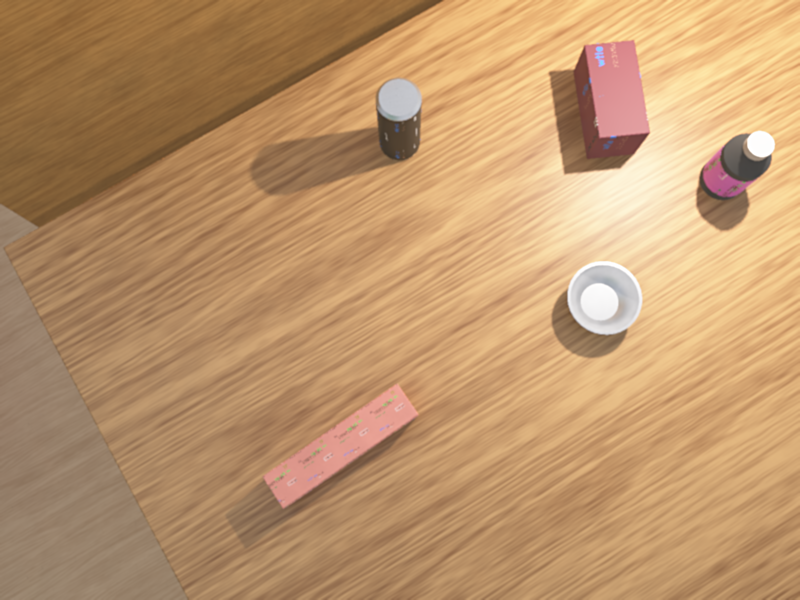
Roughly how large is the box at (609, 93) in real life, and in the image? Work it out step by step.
Actual size: about 13.9 cm
Endpoints: (602, 43), (619, 155)
Apparent size = sqrt((619 - 602)^2 + (155 - 43)^2) = 113 px
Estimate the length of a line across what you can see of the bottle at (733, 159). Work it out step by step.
Actual size: about 5.4 cm
Endpoints: (721, 148), (754, 180)
Apparent size = sqrt((754 - 721)^2 + (180 - 148)^2) = 46 px
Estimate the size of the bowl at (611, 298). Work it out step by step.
Actual size: about 8.7 cm
Endpoints: (568, 298), (641, 298)
Apparent size = 641 - 568 = 73 px
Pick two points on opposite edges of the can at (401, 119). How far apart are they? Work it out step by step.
Actual size: about 5.0 cm
Endpoints: (377, 119), (420, 119)
Apparent size = 420 - 377 = 43 px
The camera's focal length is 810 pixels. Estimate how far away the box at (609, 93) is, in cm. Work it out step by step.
Depth = focal length * actual size / apparent size = 810 * 13.9 / 113 = 99.6 cm
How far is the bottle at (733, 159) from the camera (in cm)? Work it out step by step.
Depth = focal length * actual size / apparent size = 810 * 5.4 / 46 = 95.1 cm
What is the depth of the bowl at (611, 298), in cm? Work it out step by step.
Depth = focal length * actual size / apparent size = 810 * 8.7 / 73 = 96.5 cm
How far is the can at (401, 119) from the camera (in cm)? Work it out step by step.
Depth = focal length * actual size / apparent size = 810 * 5.0 / 43 = 94.2 cm
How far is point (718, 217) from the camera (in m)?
1.026
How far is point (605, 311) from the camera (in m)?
1.001
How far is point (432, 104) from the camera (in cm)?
106.0
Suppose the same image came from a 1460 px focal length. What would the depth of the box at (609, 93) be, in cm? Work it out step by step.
Depth = focal length * actual size / apparent size = 1460 * 13.9 / 113 = 179.6 cm
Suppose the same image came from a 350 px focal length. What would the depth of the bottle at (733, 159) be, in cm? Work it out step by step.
Depth = focal length * actual size / apparent size = 350 * 5.4 / 46 = 41.1 cm
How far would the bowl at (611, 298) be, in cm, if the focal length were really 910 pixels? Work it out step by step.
Depth = focal length * actual size / apparent size = 910 * 8.7 / 73 = 108.5 cm
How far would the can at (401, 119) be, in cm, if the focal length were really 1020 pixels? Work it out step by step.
Depth = focal length * actual size / apparent size = 1020 * 5.0 / 43 = 118.6 cm
